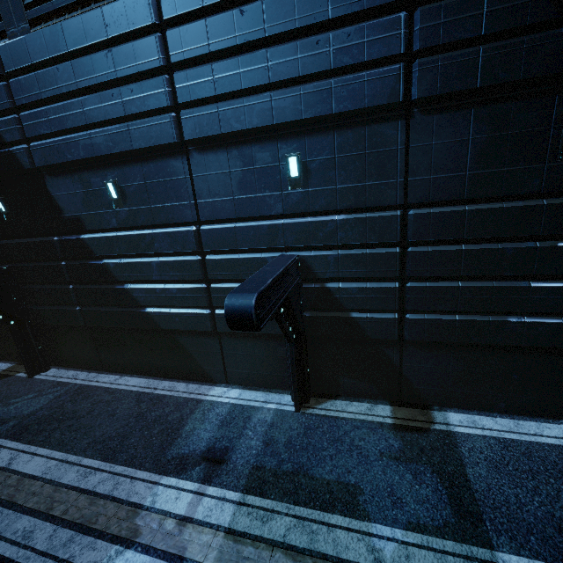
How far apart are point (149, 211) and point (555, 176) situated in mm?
10823

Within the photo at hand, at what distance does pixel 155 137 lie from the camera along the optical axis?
823 cm

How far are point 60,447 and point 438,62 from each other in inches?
555

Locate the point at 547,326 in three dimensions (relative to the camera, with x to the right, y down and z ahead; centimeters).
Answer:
(652, 111, 690)

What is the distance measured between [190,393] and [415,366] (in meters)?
7.74

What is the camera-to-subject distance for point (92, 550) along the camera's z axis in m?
5.77

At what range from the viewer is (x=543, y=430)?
7438 millimetres

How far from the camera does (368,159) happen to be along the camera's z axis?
7074 mm

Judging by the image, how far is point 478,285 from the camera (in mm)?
7051

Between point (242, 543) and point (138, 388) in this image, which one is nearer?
point (242, 543)

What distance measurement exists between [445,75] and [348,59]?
211cm

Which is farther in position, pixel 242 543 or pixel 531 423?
pixel 531 423

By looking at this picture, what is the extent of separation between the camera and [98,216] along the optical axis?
9.91m

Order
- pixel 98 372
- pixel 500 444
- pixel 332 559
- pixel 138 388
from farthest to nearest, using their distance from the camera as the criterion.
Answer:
1. pixel 98 372
2. pixel 138 388
3. pixel 500 444
4. pixel 332 559

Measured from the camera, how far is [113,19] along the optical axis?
7.56 meters

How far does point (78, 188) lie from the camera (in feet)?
32.1

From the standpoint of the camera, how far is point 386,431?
7.89 meters

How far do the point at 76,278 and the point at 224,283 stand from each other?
6215mm

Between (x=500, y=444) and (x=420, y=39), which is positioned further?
(x=500, y=444)

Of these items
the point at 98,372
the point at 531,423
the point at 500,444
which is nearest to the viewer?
the point at 500,444

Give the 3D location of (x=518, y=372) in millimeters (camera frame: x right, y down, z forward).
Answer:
(6402, 2459, 7602)

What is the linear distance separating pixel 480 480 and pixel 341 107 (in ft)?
30.1

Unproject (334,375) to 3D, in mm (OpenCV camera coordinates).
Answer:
(1738, 3060, 9195)
